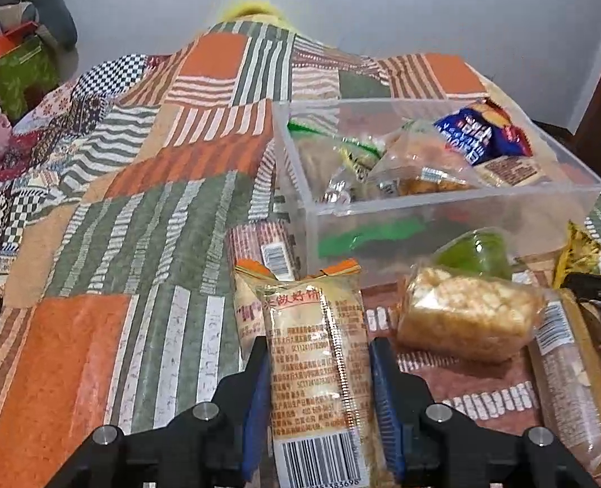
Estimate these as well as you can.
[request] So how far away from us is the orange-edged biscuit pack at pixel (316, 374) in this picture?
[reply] Approximately 10 cm
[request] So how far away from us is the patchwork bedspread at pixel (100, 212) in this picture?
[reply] Approximately 30 cm
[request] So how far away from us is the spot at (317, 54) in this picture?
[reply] Approximately 70 cm
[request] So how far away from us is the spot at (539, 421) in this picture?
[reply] Approximately 14 cm
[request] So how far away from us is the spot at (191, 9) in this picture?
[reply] Approximately 122 cm
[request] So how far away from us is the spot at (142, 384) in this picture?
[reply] Approximately 17 cm
